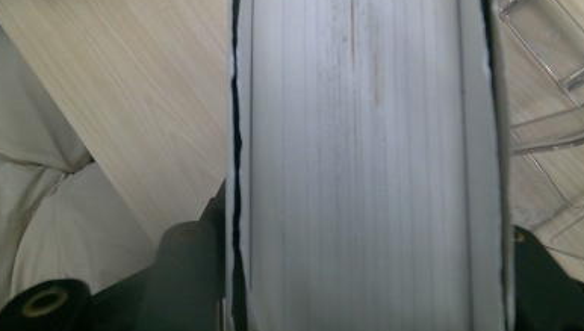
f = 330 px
### I need to know if the book at (363, 130) is closer than 4.5 centimetres to the camera. Yes or no?
no

### How far away does the rack at (559, 108) sit from the point where this was shot?
~26.2 centimetres

### What depth would a depth sensor at the camera report for the spot at (37, 44)?
~31.0 centimetres

### Quick one: how much further out is the spot at (569, 53) than the spot at (436, 62)?
~20.2 centimetres

### How far into the scene is the spot at (177, 18), counting from the camera?
~29.9 centimetres

